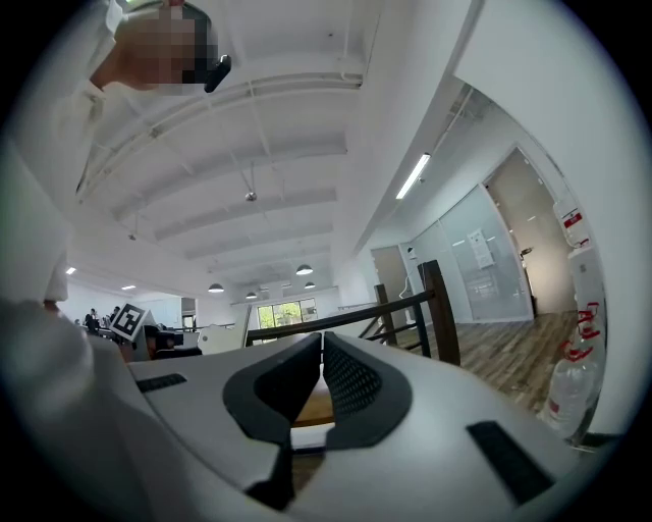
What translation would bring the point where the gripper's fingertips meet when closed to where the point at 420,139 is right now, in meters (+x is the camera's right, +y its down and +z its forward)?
(0.780, -1.049, 0.856)

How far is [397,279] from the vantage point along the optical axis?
3.76 metres

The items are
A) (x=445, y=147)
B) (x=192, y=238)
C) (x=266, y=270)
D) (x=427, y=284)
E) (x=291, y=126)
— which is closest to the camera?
(x=427, y=284)

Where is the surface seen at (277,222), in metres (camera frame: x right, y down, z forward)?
(-1.410, -1.070, 4.278)

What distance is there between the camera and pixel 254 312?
20.772ft

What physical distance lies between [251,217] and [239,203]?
59.2 centimetres

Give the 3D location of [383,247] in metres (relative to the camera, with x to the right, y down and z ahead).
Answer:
(1.545, -0.341, 4.026)

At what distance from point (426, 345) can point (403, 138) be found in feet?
5.97

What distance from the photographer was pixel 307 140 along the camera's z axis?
220.0cm

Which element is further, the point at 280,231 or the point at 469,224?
the point at 280,231

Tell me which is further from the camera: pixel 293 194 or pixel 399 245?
pixel 399 245

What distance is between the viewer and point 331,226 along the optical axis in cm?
497.7

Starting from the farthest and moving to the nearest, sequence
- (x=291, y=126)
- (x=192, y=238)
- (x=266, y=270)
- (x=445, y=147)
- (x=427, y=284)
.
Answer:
(x=266, y=270)
(x=192, y=238)
(x=445, y=147)
(x=291, y=126)
(x=427, y=284)

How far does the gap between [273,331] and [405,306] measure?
1.09 meters

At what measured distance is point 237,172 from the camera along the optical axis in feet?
8.05

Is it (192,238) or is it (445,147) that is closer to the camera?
(445,147)

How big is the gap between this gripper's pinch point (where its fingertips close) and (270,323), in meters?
7.18

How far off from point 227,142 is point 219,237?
3.12 m

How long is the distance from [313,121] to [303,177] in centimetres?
123.2

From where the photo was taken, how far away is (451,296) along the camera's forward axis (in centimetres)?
297.8

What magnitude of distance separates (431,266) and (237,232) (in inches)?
187.34

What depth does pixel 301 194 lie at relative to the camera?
11.462ft

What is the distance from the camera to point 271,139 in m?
2.03

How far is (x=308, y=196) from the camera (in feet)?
11.84

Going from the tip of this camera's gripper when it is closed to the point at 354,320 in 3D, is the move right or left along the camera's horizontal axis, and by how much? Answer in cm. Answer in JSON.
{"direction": "right", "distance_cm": 21.8}

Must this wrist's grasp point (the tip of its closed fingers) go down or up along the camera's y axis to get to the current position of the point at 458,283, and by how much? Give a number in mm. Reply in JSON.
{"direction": "down", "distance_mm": 476}

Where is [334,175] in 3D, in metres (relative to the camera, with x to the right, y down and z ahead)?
(0.180, -1.850, 3.152)
